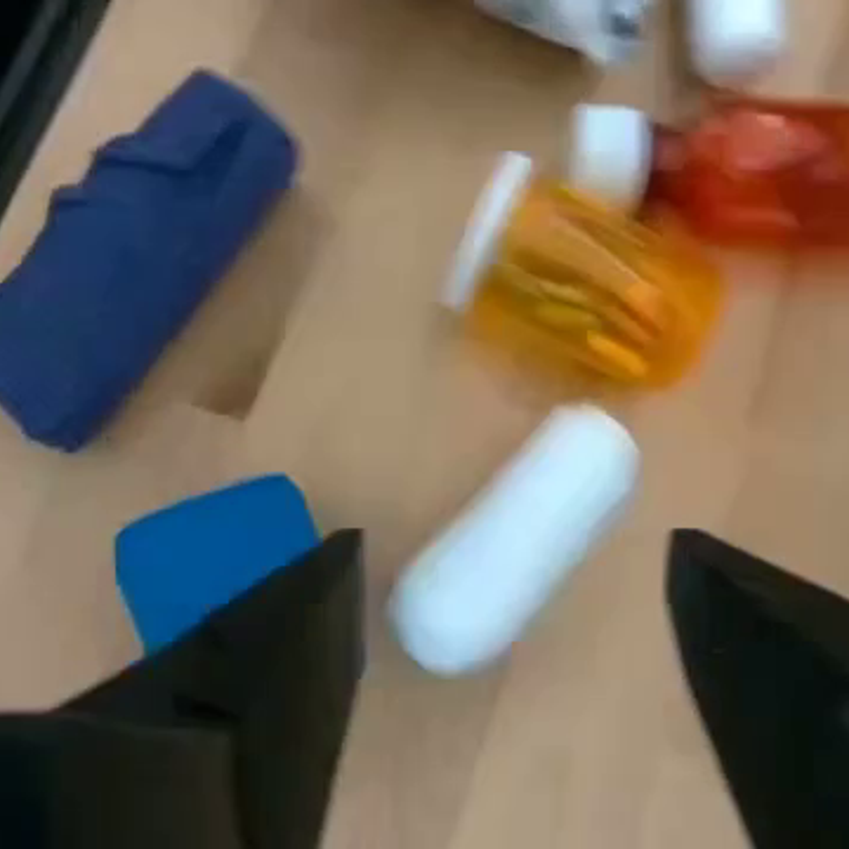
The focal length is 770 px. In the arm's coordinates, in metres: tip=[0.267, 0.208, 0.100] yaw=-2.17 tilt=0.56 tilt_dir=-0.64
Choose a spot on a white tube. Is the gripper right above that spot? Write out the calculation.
White tube: pixel (475, 588)
Where the gripper would land: (477, 571)
Offset right in the image ≈ -0.001 m
Offset up in the image ≈ -0.004 m
Image right, in the arm's axes = (cos(yaw), sin(yaw)) = (cos(-2.17), sin(-2.17)) = (-0.564, -0.826)
Image up, in the arm's axes = (-sin(yaw), cos(yaw)) = (0.826, -0.564)
Move = offset right × image right + offset up × image up = -0.001 × (-0.564, -0.826) + (-0.004) × (0.826, -0.564) = (-0.003, 0.003) m
New position = tip + move = (0.267, 0.208) + (-0.003, 0.003) = (0.264, 0.211) m
Distance to move = √((-0.003)² + 0.003²) = 0.004 m
Lined up (within 0.02 m)? 0.004 < 0.02, so yes
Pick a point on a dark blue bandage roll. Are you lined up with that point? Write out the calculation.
Dark blue bandage roll: pixel (149, 227)
Where the gripper would land: (477, 571)
Offset right in the image ≈ -0.079 m
Offset up in the image ≈ 0.080 m
Image right, in the arm's axes = (cos(yaw), sin(yaw)) = (cos(-2.17), sin(-2.17)) = (-0.564, -0.826)
Image up, in the arm's axes = (-sin(yaw), cos(yaw)) = (0.826, -0.564)
Move = offset right × image right + offset up × image up = -0.079 × (-0.564, -0.826) + 0.080 × (0.826, -0.564) = (0.111, 0.020) m
New position = tip + move = (0.267, 0.208) + (0.111, 0.020) = (0.378, 0.228) m
Distance to move = √(0.111² + 0.020²) = 0.113 m
Lined up (within 0.02 m)? 0.113 ≥ 0.02, so no
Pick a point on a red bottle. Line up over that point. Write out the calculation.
Red bottle: pixel (784, 175)
Where the gripper would land: (477, 571)
Offset right in the image ≈ 0.085 m
Offset up in the image ≈ 0.106 m
Image right, in the arm's axes = (cos(yaw), sin(yaw)) = (cos(-2.17), sin(-2.17)) = (-0.564, -0.826)
Image up, in the arm's axes = (-sin(yaw), cos(yaw)) = (0.826, -0.564)
Move = offset right × image right + offset up × image up = 0.085 × (-0.564, -0.826) + 0.106 × (0.826, -0.564) = (0.040, -0.130) m
New position = tip + move = (0.267, 0.208) + (0.040, -0.130) = (0.307, 0.078) m
Distance to move = √(0.040² + (-0.130)²) = 0.136 m
Lined up already (within 0.02 m)? 0.136 ≥ 0.02, so no
